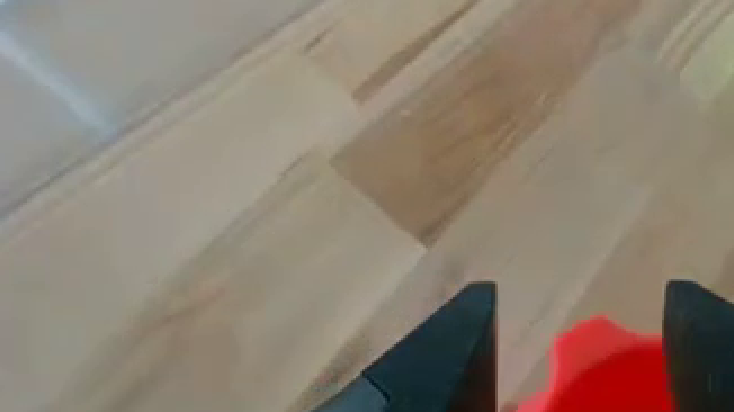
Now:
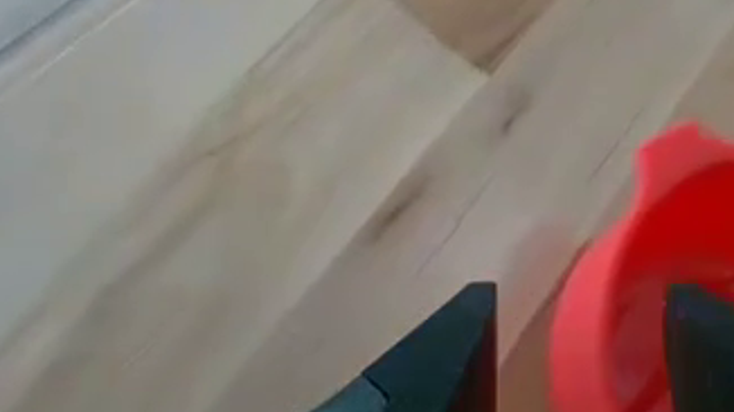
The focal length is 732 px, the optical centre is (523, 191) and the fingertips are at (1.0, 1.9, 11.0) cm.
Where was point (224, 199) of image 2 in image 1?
[182, 361]
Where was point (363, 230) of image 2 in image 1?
[307, 393]
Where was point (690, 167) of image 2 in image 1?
[596, 358]
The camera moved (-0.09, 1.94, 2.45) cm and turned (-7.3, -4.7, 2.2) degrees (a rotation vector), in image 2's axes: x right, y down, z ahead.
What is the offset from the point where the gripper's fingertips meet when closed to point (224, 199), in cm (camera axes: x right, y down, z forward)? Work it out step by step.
In image 1: (182, 361)
Lens distortion: small
Corrected for the turn = (182, 361) rotated by (7.3, 4.7, -2.2) degrees = (264, 272)
Parallax in y = 272 - 199 = 73 px
Pixels from centre = 272 - 191 = 81 px
Depth = (focal length * move down - pixels from centre * move ahead) / parallax = (732 * 1.94 - 81 * 2.45) / 73 = (1420.08 - 198.45) / 73 = 1221.63 / 73 = 16.7 cm
Right of the camera = (x - centre x) * depth / focal length = (224 - 523) * 16.7 / 732 = -6.8 cm
Down from the camera = (y - centre y) * depth / focal length = (199 - 191) * 16.7 / 732 = 0.2 cm
Offset = (right, down, depth) - fingertips = (-6.8, 0.2, 16.7) - (1.0, 1.9, 11.0) = (-7.8, -1.7, 5.7) cm
Between the fingers? no
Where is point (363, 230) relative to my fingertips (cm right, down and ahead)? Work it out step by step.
In image 1: (307, 393)
Lens distortion: small
Corrected for the turn = (307, 393) rotated by (7.3, 4.7, -2.2) degrees = (381, 299)
Parallax in y = 299 - 230 = 69 px
Pixels from centre = 299 - 191 = 108 px
Depth = (focal length * move down - pixels from centre * move ahead) / parallax = (732 * 1.94 - 108 * 2.45) / 69 = (1420.08 - 264.6) / 69 = 1155.48 / 69 = 16.7 cm
Right of the camera = (x - centre x) * depth / focal length = (363 - 523) * 16.7 / 732 = -3.7 cm
Down from the camera = (y - centre y) * depth / focal length = (230 - 191) * 16.7 / 732 = 0.9 cm
Offset = (right, down, depth) - fingertips = (-3.7, 0.9, 16.7) - (1.0, 1.9, 11.0) = (-4.7, -1.0, 5.7) cm
Between the fingers? no
